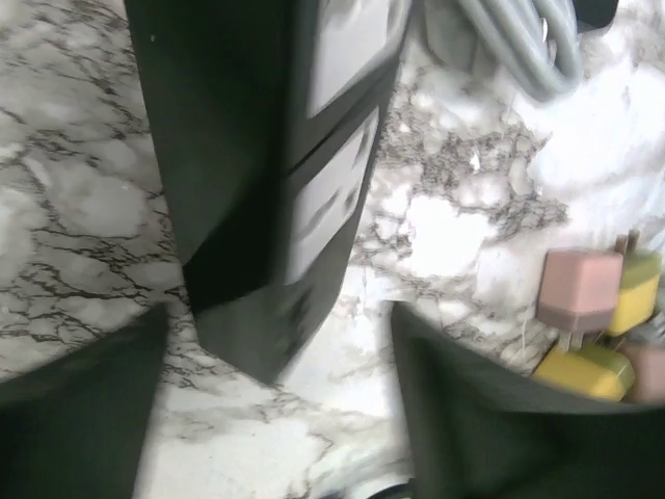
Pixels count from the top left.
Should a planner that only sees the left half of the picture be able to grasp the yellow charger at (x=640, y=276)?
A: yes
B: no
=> B: no
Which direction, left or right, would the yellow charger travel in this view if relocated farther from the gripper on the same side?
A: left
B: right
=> B: right
